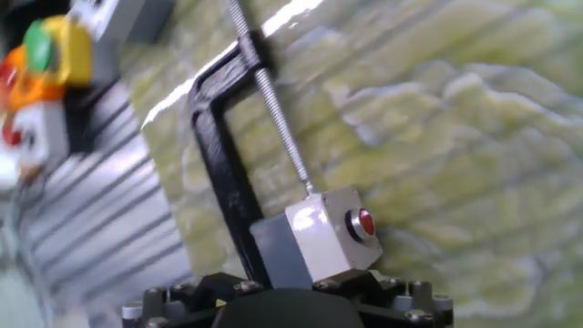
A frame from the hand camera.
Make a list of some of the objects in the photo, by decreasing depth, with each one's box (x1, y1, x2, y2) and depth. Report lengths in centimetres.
1. orange button box: [3, 45, 66, 114], 55.4 cm
2. white box with red button: [12, 102, 70, 168], 55.0 cm
3. yellow button box: [40, 15, 93, 87], 51.1 cm
4. black metal clamp: [189, 32, 271, 288], 45.0 cm
5. white box with red button: [285, 185, 383, 282], 32.7 cm

